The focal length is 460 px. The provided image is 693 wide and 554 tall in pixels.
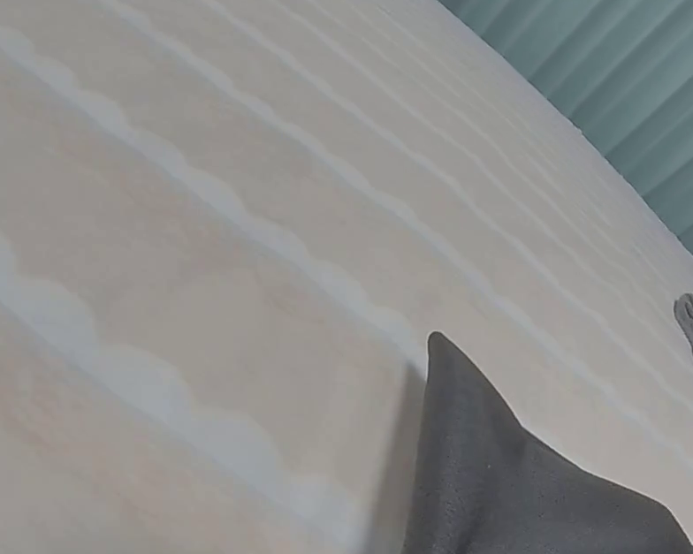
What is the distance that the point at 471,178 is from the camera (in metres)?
0.326

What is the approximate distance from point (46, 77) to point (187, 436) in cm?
15.1

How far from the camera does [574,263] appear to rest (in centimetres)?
34.6

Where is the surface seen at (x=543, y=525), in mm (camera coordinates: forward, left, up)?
(128, -64, -82)

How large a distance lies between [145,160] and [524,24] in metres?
1.511

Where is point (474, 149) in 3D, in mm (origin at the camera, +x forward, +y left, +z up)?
(373, -103, 109)

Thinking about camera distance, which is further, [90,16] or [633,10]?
[633,10]

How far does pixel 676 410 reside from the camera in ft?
0.950

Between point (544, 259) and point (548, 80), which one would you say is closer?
point (544, 259)

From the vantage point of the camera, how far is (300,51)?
1.004 feet

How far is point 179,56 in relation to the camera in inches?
8.70

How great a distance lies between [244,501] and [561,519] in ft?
0.358

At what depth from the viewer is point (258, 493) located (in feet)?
0.344

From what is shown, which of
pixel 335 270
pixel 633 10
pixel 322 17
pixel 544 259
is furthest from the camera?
pixel 633 10

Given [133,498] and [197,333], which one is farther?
[197,333]

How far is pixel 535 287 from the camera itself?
26.8 cm

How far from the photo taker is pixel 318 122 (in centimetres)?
25.0

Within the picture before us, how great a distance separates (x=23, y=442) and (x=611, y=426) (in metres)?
0.256

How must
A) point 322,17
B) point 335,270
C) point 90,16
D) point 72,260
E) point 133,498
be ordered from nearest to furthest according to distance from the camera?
point 133,498 → point 72,260 → point 335,270 → point 90,16 → point 322,17

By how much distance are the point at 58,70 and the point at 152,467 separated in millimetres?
161

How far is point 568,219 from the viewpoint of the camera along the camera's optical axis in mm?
423

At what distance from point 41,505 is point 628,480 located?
24.6 cm

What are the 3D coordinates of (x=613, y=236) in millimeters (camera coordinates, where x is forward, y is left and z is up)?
(514, -328, 61)
